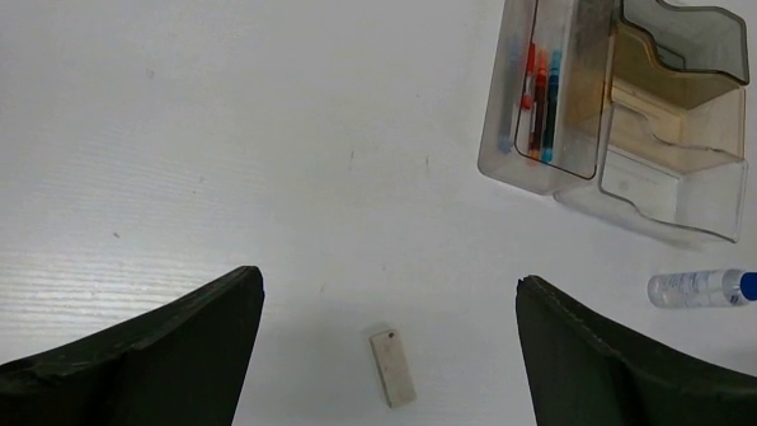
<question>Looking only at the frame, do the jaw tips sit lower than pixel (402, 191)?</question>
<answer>Yes.</answer>
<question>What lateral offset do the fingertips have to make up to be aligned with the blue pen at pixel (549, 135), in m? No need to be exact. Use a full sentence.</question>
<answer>Measured left/right from the fingertips, the blue pen at pixel (549, 135) sits 0.13 meters right.</answer>
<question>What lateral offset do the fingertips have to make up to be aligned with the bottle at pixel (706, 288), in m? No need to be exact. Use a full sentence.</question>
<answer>Measured left/right from the fingertips, the bottle at pixel (706, 288) sits 0.26 meters right.</answer>
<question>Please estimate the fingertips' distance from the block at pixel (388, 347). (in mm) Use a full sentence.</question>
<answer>From the fingertips, the distance to the block at pixel (388, 347) comes to 231 millimeters.</answer>
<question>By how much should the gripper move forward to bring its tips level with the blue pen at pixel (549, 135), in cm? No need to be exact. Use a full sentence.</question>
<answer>In the pointing direction, the distance still to close between the jaws and the blue pen at pixel (549, 135) is 27 centimeters.</answer>
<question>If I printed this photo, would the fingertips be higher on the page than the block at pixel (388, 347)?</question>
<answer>Yes.</answer>
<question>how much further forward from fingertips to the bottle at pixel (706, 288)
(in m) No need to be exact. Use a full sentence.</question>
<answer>The approach depth from the fingertips to the bottle at pixel (706, 288) is about 0.15 meters.</answer>
